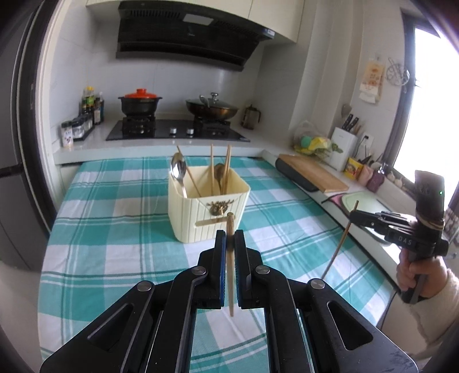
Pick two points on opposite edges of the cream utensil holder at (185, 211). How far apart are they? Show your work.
Actual span: about 17.6 cm
Edge pixels: (209, 167), (209, 239)
Span in pixels = 239 - 167 = 72 px
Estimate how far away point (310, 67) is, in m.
0.817
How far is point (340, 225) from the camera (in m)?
0.550
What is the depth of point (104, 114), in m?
0.909
